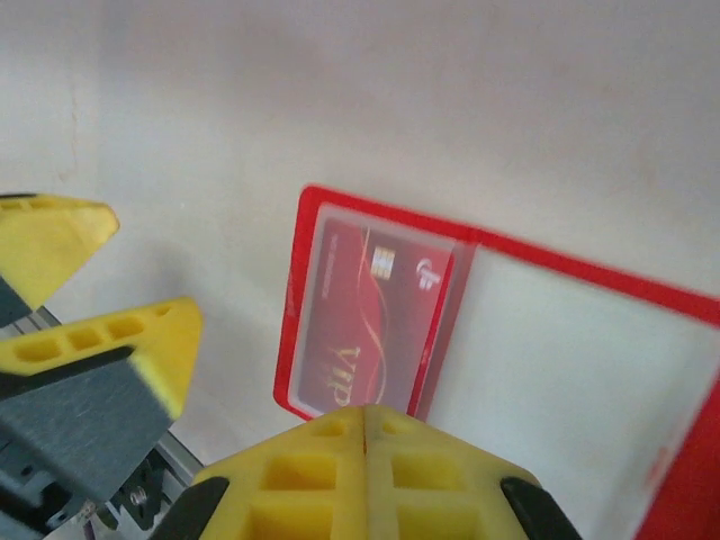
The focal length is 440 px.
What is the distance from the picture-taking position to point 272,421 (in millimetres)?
242

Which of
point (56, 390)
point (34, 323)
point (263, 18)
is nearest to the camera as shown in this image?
point (56, 390)

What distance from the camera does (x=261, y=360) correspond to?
24.1 centimetres

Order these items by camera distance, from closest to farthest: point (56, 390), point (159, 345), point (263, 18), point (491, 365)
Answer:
point (56, 390), point (159, 345), point (491, 365), point (263, 18)

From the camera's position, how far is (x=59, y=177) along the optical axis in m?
0.38

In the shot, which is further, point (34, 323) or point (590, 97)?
point (34, 323)

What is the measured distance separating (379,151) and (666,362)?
0.12m

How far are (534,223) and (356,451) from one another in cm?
10.5

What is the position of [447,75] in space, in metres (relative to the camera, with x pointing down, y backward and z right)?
(-0.070, -0.158, 0.032)

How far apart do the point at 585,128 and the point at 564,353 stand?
71mm

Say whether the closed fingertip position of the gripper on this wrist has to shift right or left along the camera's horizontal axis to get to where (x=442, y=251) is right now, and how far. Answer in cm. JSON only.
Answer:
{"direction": "right", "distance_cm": 3.0}

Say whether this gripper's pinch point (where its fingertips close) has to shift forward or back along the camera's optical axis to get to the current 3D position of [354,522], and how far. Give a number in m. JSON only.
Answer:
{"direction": "back", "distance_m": 0.039}

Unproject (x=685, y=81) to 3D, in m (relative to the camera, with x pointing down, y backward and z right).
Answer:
(-0.051, -0.118, 0.088)

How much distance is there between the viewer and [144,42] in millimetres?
274

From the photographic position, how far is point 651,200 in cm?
12.5

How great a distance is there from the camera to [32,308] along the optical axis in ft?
0.72

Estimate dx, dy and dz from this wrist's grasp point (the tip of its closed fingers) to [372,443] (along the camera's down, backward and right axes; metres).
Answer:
(-0.004, 0.020, 0.001)

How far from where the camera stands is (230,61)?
0.23 meters

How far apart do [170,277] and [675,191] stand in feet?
0.89

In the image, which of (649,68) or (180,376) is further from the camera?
(180,376)

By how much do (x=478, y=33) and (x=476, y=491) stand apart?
14.4 cm

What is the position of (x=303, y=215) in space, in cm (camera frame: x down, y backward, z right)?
(-2.6, -20.8, -2.6)

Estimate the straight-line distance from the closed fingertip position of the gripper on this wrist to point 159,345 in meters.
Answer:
0.08

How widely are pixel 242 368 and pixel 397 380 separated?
110mm

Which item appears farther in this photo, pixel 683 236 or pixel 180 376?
pixel 180 376

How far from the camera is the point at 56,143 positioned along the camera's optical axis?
374 millimetres

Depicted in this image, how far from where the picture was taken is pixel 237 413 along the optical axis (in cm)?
26.1
